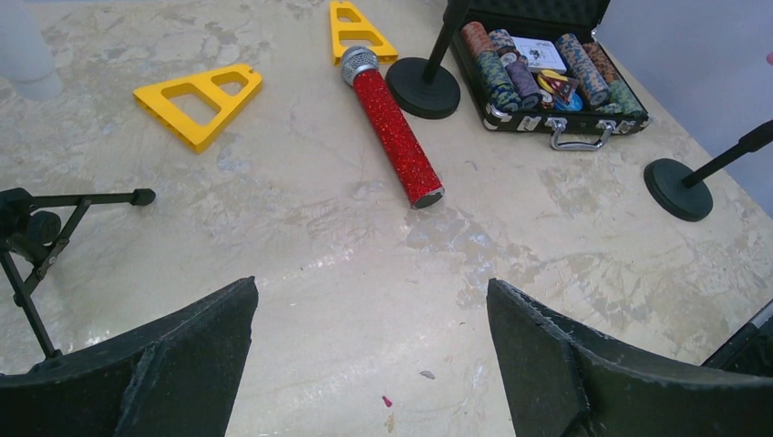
What distance lies between the tripod stand at x=33, y=234 and the tips of the gripper? I need it in centimeters. Roughly is fine. Number only. 25
my fingertips and the glittery red microphone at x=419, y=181, less than 40 centimetres apart? (yes/no) yes
